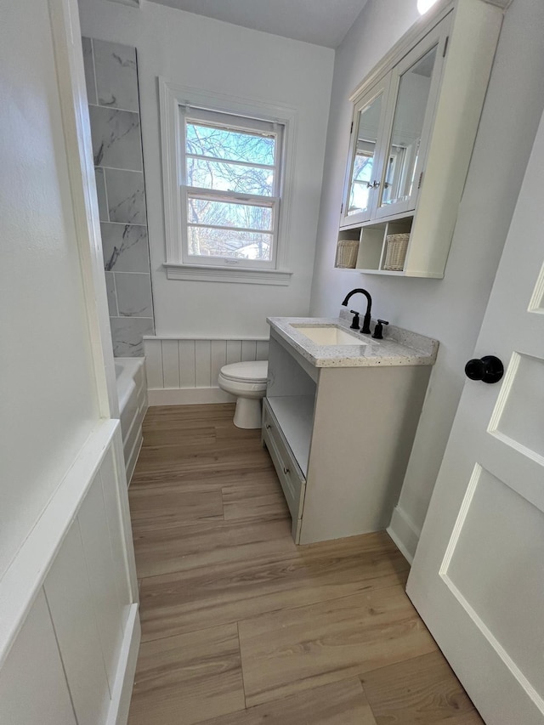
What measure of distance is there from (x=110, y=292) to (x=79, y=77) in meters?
1.72

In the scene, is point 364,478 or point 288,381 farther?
point 288,381

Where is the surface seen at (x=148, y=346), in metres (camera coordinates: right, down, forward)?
(-0.96, -0.13, 2.34)

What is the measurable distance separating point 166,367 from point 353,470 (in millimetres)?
1715

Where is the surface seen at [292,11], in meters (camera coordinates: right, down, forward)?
(0.12, -2.00, 1.71)

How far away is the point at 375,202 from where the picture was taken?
135cm

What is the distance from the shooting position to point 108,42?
1.76 meters

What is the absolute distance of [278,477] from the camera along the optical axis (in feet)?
5.65

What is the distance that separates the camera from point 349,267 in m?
1.66

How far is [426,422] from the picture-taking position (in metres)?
1.25

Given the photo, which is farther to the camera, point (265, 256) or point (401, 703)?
point (265, 256)

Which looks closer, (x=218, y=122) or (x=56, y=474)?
(x=56, y=474)

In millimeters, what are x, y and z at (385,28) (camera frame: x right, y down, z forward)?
(561, -1650, 1481)

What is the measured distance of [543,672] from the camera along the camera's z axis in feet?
2.31

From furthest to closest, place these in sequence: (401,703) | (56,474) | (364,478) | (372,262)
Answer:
(372,262) > (364,478) > (401,703) > (56,474)

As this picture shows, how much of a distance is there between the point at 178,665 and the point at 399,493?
1.07 metres

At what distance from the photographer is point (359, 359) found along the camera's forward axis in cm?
111

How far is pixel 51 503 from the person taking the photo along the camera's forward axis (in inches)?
20.1

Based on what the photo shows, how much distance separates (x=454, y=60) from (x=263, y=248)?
157cm

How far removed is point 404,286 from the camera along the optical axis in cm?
136

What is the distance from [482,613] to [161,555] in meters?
1.17

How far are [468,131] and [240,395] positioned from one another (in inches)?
68.6

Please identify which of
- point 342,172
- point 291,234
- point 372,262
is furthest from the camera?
point 291,234
